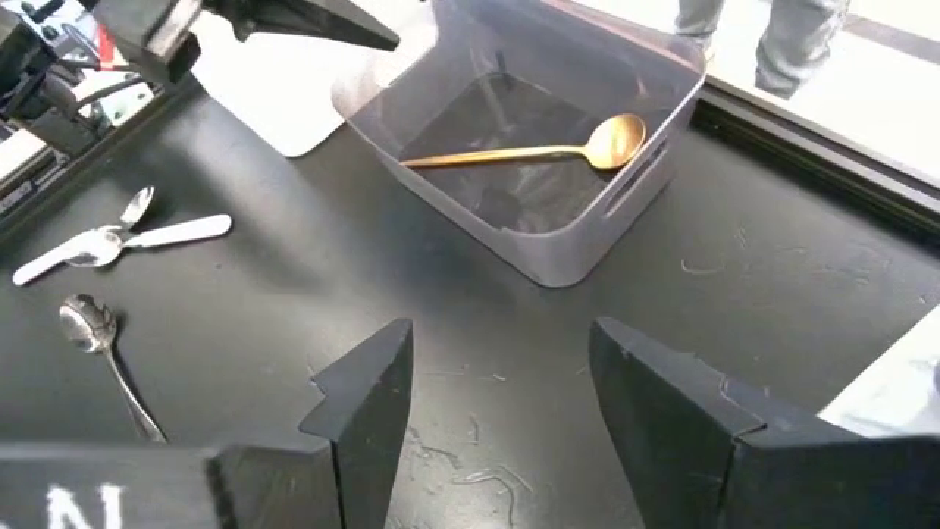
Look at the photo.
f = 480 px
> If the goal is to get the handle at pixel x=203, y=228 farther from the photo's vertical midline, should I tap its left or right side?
right
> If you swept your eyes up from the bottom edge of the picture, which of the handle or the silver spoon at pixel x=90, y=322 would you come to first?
the silver spoon
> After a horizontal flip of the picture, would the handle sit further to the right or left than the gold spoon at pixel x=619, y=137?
right
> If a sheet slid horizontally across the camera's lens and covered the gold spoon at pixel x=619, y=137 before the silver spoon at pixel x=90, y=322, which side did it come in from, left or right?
right
